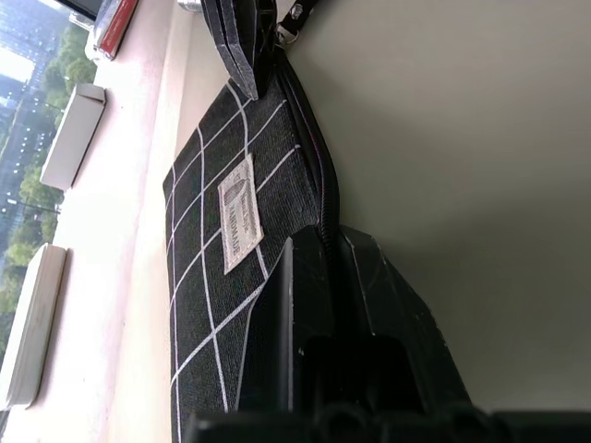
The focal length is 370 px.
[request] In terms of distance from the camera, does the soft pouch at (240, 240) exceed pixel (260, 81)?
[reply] no
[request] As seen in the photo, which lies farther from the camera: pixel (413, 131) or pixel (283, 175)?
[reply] pixel (283, 175)
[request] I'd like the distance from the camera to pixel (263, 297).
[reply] 2.8 inches
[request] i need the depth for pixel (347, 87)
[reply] 4.8 inches
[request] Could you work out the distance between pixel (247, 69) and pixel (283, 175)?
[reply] 2.3 inches
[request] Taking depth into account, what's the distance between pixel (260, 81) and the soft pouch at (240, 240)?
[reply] 2.8 inches
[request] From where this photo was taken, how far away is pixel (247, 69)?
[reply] 5.9 inches
